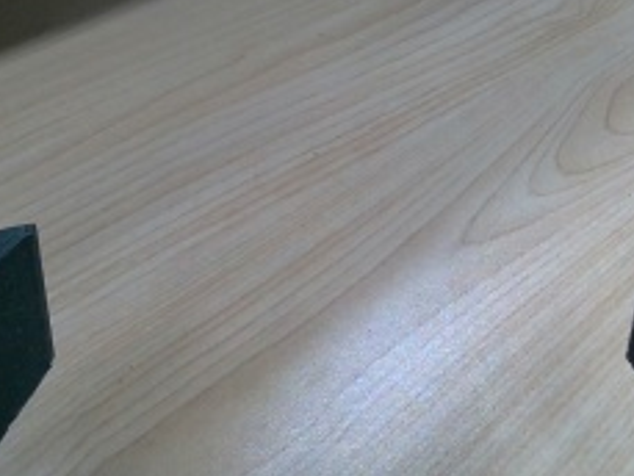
> Has the spot at (78, 474) got more than 8 centimeters of space between it and the camera?
Yes
> How far back from the lens is the spot at (538, 405) in cm?
14.9
> Would you say the spot at (206, 444) or the spot at (449, 330) is farther from the camera?
spot at (449, 330)
